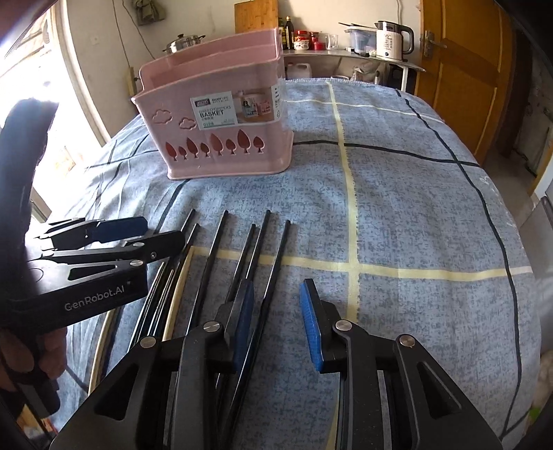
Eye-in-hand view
The surface at (x=109, y=229): less than 10 in from camera? Reply YES or NO.
Answer: YES
Estimate the camera's range to the surface at (x=334, y=162). Report lengths in inches.
Answer: around 7.9 in
For this photo, is the surface at (x=322, y=397) or the surface at (x=111, y=347) closer to the camera?
Answer: the surface at (x=322, y=397)
Given the surface at (x=453, y=225) and the surface at (x=152, y=149), return the one farther from the camera.
Answer: the surface at (x=152, y=149)
Find the depth of the surface at (x=283, y=351). Report lengths in inches.
Answer: around 4.3 in
What's the as-the-crow-flies distance from the surface at (x=109, y=229) to the surface at (x=111, y=347) in inches?
Answer: around 3.8 in
Length of the straight line joining the surface at (x=453, y=225) and the surface at (x=283, y=351) in inches?
Answer: around 6.7 in
